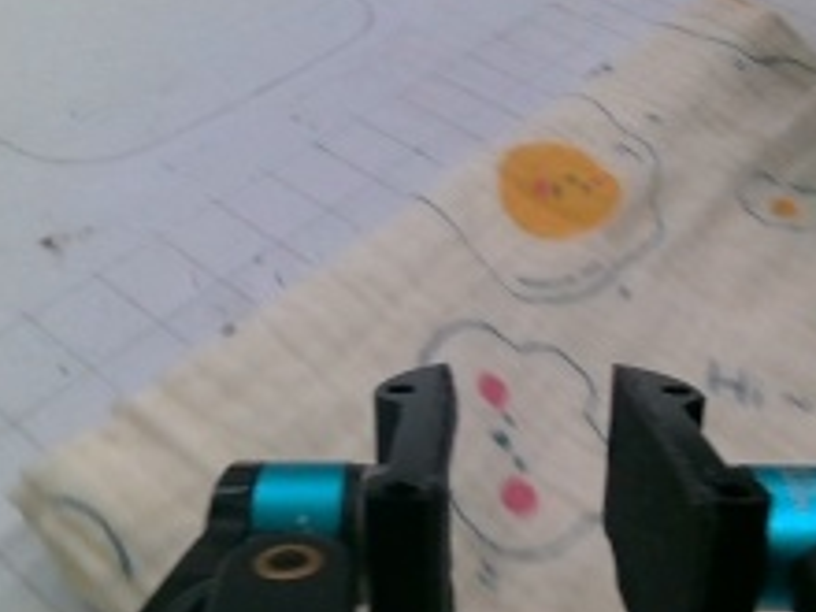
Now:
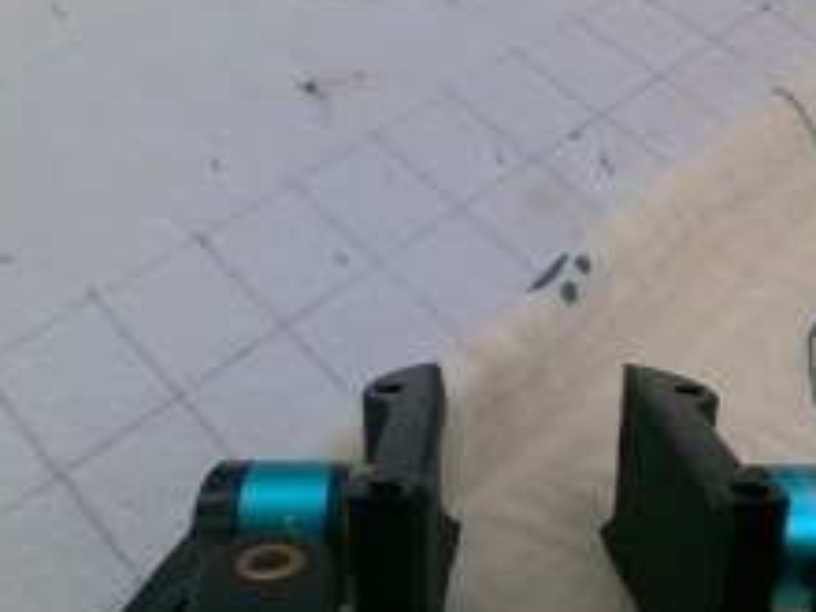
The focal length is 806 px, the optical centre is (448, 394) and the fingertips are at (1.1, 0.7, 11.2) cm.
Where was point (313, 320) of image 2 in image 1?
[38, 418]
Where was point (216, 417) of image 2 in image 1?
out of view
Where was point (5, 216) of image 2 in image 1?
out of view
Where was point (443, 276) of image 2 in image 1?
[143, 375]
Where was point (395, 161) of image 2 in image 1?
[111, 293]
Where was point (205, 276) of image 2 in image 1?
out of view
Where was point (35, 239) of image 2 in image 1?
out of view
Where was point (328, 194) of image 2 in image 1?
[56, 322]
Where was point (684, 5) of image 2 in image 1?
[354, 154]
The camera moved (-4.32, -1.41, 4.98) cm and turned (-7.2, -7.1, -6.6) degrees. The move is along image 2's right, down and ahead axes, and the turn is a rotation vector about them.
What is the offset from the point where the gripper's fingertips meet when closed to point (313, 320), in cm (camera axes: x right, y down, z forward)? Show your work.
Same point in image 1: (38, 418)
Lens distortion: small
Corrected for the turn = (38, 418) rotated by (7.2, 7.1, 6.6) degrees = (160, 278)
Disparity in x = 160 - 313 = -153 px
Pixels from centre = 160 - 448 = -288 px
Depth = (focal length * move right - pixels from centre * move ahead) / disparity = (806 * (-4.32) - (-288) * 4.98) / (-153) = (-3481.92 - (-1434.24)) / (-153) = -2047.68 / (-153) = 13.4 cm
Right of the camera = (x - centre x) * depth / focal length = (313 - 448) * 13.4 / 806 = -2.2 cm
Down from the camera = (y - centre y) * depth / focal length = (320 - 394) * 13.4 / 806 = -1.2 cm
Offset = (right, down, depth) - fingertips = (-2.2, -1.2, 13.4) - (1.1, 0.7, 11.2) = (-3.3, -1.9, 2.2) cm
Would the fingertips close on that exact spot? no
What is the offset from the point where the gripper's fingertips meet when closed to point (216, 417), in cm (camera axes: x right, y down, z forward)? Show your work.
Same point in image 1: out of view, so can't triangulate
Depth ≈ 11.9 cm
Right of the camera = (x - centre x) * depth / focal length = (216 - 448) * 11.9 / 806 = -3.4 cm
Down from the camera = (y - centre y) * depth / focal length = (417 - 394) * 11.9 / 806 = 0.3 cm
Offset = (right, down, depth) - fingertips = (-3.4, 0.3, 11.9) - (1.1, 0.7, 11.2) = (-4.5, -0.4, 0.7) cm
Would the fingertips close on that exact spot? maybe
